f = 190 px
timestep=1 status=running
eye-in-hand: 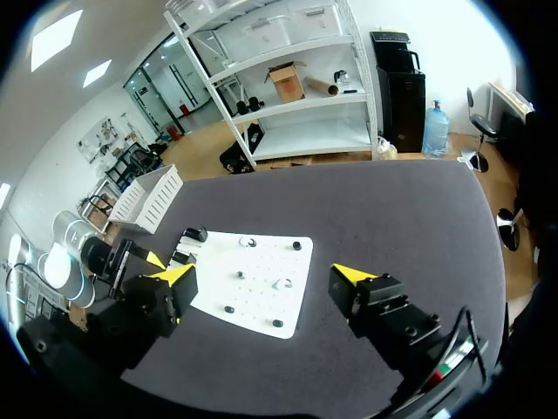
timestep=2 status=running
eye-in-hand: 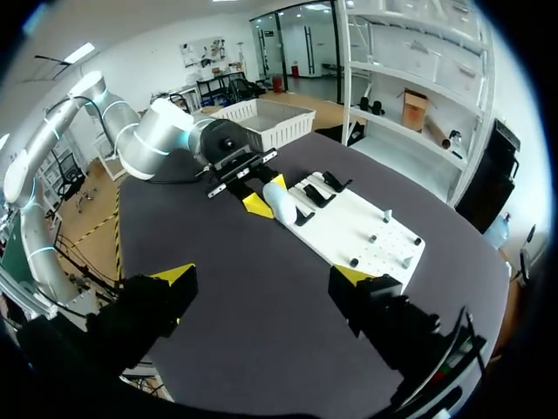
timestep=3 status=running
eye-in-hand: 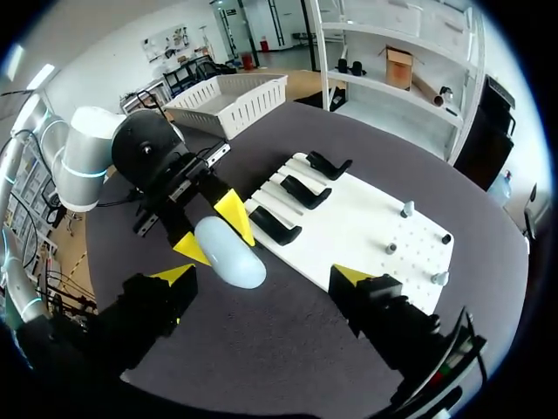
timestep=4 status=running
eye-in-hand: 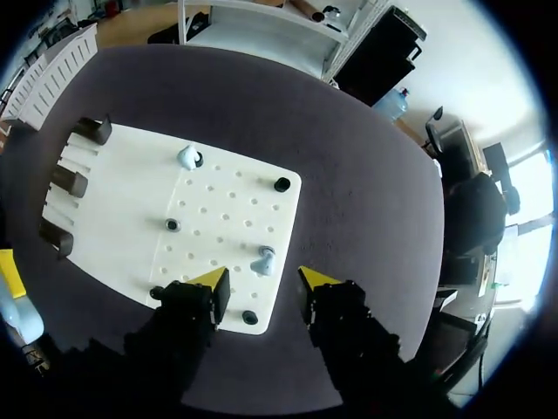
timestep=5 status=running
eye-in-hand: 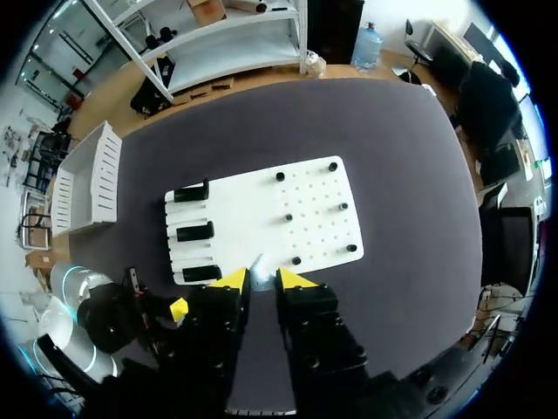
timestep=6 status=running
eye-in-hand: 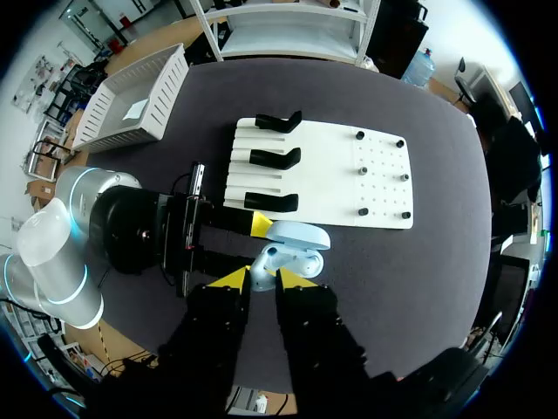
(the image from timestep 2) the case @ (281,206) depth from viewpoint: 20.9 centimetres
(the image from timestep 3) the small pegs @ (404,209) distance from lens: 17.9 centimetres
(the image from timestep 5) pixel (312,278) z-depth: 24.4 centimetres
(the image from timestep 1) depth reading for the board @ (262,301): 24.2 centimetres
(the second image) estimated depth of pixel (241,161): 28.4 centimetres
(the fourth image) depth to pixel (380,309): 18.3 centimetres
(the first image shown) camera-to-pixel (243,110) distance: 140.5 centimetres
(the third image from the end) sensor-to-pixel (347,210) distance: 19.5 centimetres
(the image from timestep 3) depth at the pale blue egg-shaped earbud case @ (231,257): 9.6 centimetres
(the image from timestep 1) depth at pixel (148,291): 5.6 centimetres
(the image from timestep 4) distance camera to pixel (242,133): 18.2 centimetres
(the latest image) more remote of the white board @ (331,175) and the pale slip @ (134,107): the pale slip
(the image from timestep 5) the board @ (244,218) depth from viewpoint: 26.3 centimetres
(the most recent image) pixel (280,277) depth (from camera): 9.6 centimetres
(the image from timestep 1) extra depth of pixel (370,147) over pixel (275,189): 84.4 centimetres
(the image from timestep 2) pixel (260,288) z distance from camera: 25.9 centimetres
